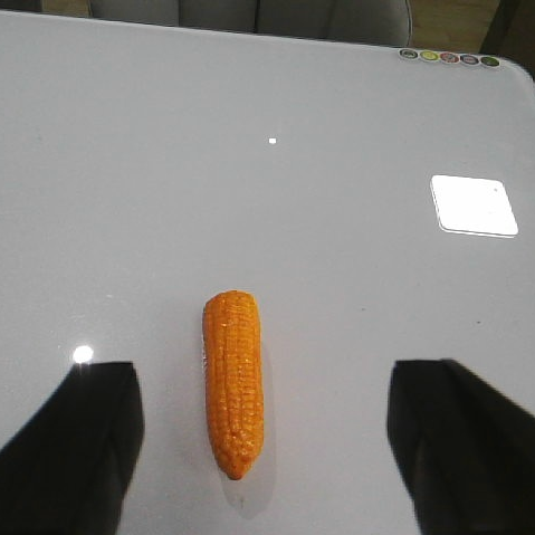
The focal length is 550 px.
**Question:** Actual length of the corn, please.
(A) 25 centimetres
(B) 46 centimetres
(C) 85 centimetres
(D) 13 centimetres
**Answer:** D

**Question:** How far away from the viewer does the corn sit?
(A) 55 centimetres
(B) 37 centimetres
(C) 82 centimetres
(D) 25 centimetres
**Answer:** B

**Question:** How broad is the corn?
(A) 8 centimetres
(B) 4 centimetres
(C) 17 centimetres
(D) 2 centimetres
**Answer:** B

